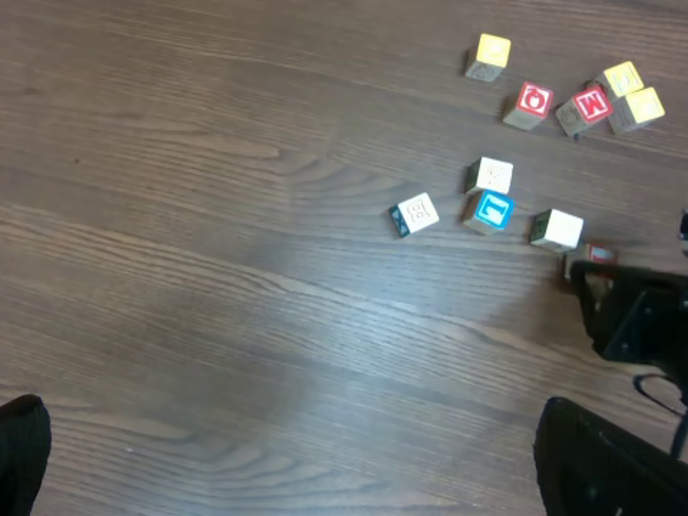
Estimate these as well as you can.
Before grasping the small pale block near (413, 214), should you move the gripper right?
yes
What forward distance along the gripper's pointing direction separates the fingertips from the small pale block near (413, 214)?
33 centimetres
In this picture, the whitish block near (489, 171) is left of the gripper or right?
right
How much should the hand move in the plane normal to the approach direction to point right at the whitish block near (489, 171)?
19 centimetres to the right and 5 centimetres down
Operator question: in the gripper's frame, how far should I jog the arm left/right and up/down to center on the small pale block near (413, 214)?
12 centimetres to the right and 8 centimetres down
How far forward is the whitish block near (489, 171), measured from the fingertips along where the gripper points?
36 centimetres
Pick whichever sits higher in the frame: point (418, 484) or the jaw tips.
the jaw tips
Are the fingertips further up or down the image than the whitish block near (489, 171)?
down
